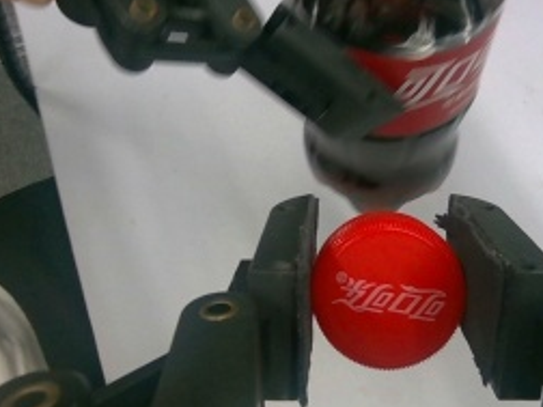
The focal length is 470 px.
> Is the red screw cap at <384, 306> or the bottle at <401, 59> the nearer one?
The red screw cap.
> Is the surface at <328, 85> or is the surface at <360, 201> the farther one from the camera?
The surface at <360, 201>.
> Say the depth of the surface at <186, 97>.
343 millimetres.
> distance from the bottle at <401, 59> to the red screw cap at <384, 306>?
62 millimetres.
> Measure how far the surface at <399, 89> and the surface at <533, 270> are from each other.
66 millimetres.
